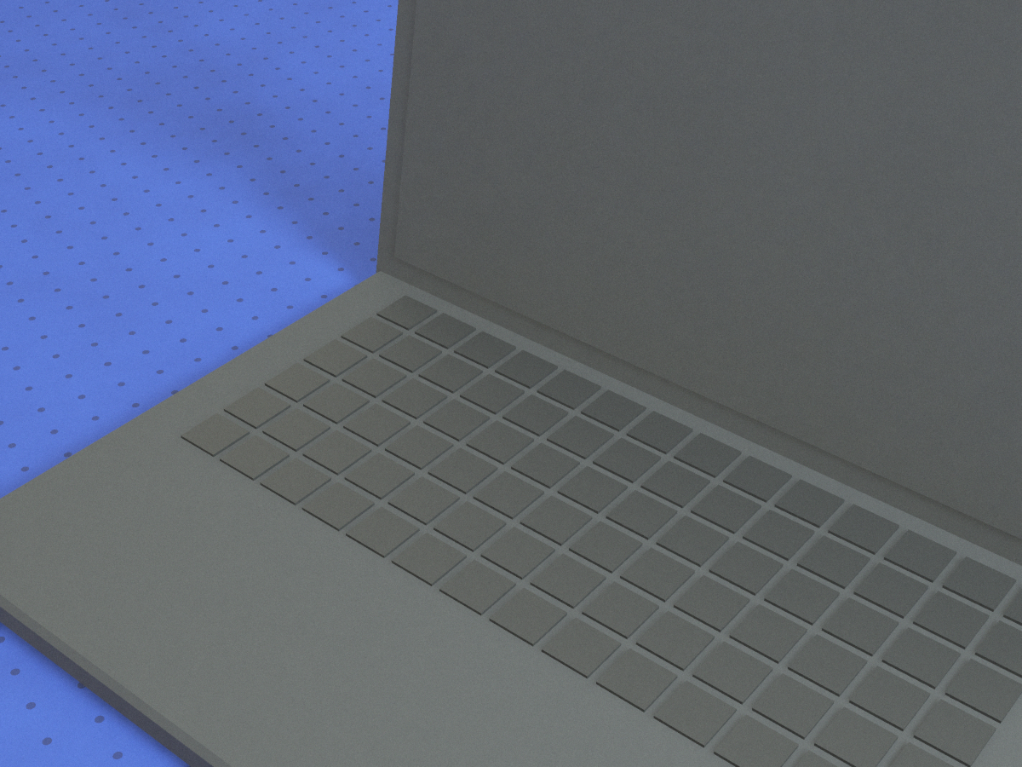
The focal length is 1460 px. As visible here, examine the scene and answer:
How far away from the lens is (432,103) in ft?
1.733

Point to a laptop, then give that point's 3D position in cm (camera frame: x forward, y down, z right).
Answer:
(601,420), at (49.5, 1.3, 3.1)

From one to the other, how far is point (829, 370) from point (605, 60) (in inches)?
4.86

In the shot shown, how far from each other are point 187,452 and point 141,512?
0.031 metres

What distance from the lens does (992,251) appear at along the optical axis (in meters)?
0.415

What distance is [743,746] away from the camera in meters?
0.383

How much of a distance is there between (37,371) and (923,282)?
315 mm

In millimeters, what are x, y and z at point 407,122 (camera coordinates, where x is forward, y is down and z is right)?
(539, -96, -38)

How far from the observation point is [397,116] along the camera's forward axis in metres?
0.542

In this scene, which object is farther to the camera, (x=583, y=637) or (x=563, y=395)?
(x=563, y=395)

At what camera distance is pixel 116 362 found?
0.542 metres

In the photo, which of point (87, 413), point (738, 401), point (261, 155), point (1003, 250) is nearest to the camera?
point (1003, 250)

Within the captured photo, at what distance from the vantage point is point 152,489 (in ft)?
1.529

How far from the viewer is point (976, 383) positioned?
43.1cm

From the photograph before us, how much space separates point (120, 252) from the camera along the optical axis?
1.986 feet

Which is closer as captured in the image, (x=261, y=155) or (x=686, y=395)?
(x=686, y=395)

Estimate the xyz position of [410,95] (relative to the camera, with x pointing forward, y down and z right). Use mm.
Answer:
(533, -105, -36)

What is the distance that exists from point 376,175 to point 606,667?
0.319 m
